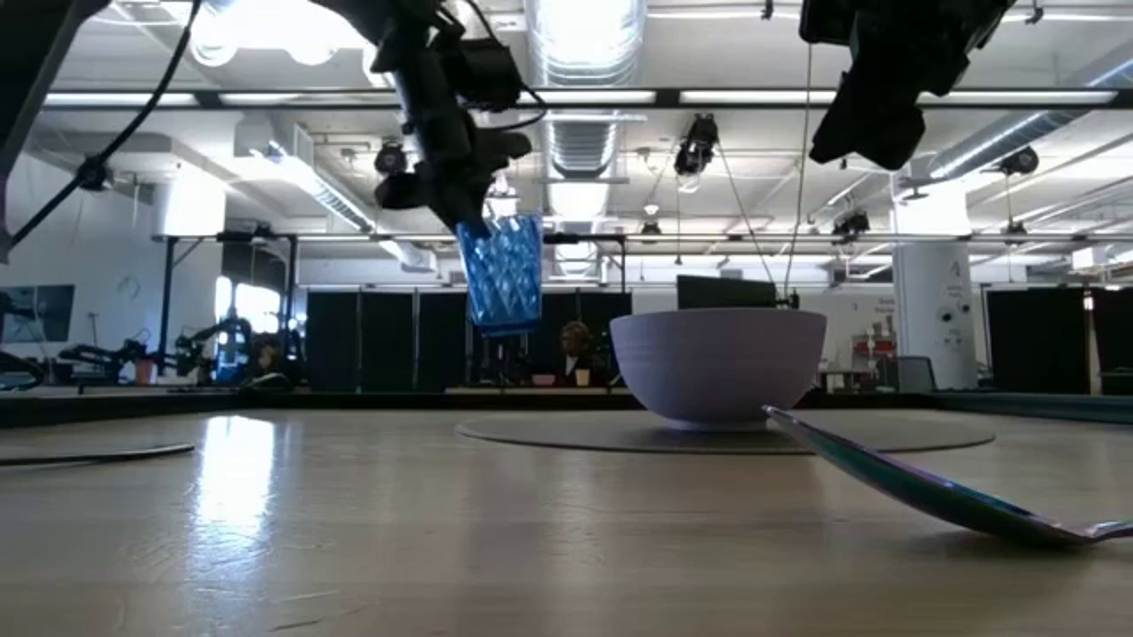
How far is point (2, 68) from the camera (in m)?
0.41
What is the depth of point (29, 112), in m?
0.43
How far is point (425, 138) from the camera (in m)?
0.59
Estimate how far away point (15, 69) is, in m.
0.41
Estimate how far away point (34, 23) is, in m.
0.42
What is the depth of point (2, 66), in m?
0.41
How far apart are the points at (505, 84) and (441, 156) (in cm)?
12.6
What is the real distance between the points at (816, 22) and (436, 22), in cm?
36.4
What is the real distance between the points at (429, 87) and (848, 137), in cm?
40.0
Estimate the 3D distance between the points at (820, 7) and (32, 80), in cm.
55.8
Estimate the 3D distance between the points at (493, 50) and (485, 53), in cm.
1.5
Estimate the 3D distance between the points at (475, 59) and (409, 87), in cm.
8.0
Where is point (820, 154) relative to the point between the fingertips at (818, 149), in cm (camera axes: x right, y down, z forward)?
0.3, 0.2, 0.5
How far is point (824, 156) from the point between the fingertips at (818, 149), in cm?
0.7
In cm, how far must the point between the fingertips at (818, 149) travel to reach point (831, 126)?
1.5
